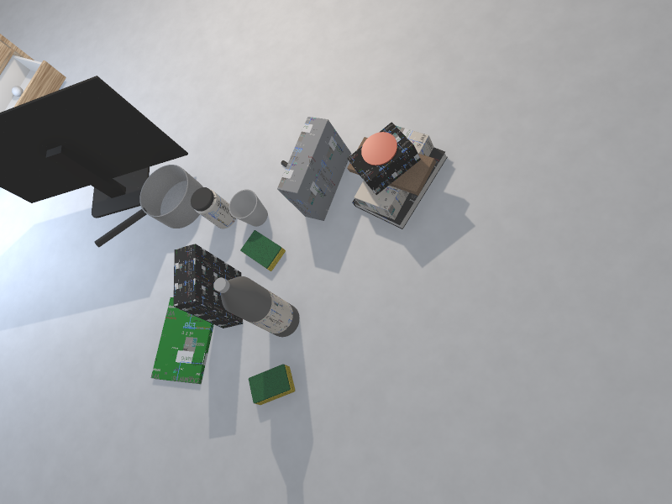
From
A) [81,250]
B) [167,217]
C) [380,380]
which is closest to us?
[380,380]

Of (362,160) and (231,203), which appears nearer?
(362,160)

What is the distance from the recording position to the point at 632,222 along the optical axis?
4.160 ft

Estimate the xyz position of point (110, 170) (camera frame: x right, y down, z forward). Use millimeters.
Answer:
(-699, -251, 1791)

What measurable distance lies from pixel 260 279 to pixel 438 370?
1.790 feet

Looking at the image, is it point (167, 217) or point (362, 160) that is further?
point (167, 217)

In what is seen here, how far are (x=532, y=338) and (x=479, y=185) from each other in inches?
15.84

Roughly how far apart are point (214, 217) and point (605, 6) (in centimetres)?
116.4

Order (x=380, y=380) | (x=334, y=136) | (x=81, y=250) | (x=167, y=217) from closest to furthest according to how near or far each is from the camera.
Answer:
1. (x=380, y=380)
2. (x=334, y=136)
3. (x=167, y=217)
4. (x=81, y=250)

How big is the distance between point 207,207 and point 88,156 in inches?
17.40

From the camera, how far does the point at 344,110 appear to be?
1.674m

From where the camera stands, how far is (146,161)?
69.29 inches

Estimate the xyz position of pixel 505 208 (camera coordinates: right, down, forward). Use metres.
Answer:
(0.406, -0.104, 1.388)

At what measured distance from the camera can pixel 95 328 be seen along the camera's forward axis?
5.684 feet

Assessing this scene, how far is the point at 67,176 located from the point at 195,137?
1.349ft

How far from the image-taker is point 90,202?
193.7 cm

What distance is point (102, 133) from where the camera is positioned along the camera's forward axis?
5.313 ft

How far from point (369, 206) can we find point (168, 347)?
2.220 ft

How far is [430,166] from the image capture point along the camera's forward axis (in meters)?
1.385

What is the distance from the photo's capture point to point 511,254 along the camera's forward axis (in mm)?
1343

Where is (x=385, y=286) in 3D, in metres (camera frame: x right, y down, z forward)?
(0.122, 0.086, 1.431)

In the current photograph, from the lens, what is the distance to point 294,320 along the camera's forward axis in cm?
146.1
